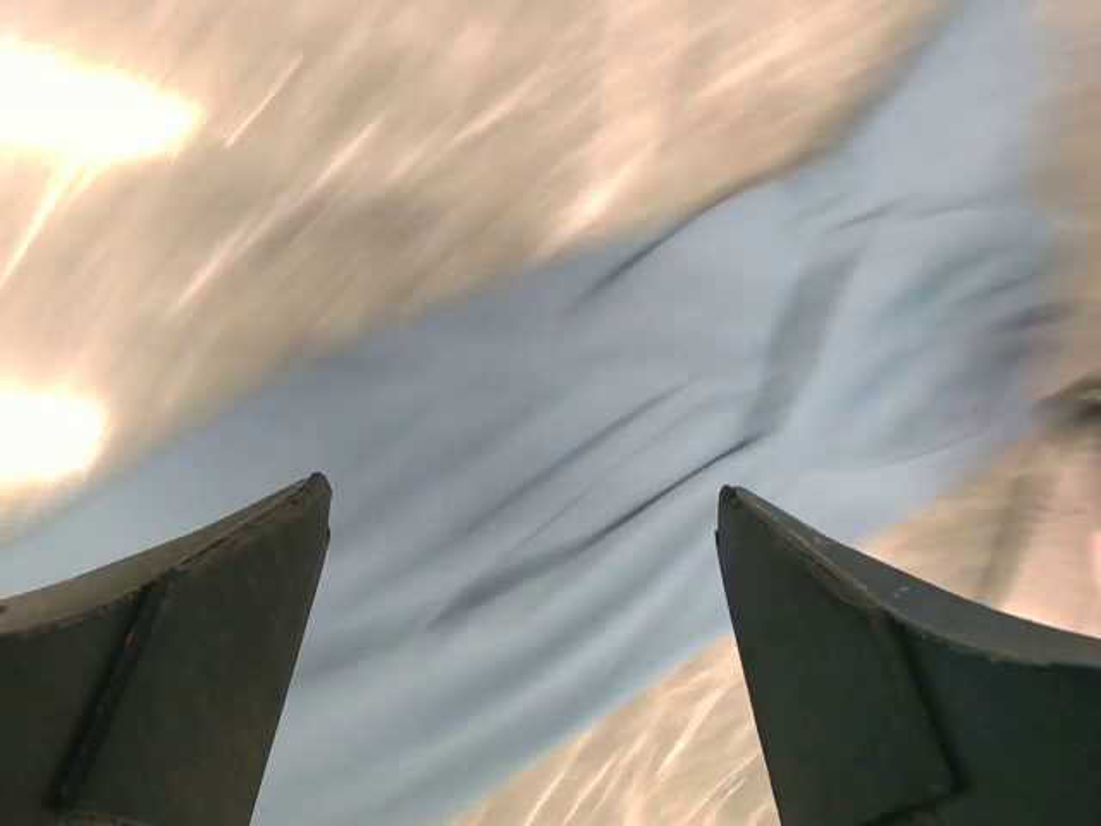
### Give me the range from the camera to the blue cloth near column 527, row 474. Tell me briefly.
Looks like 32.1 cm.

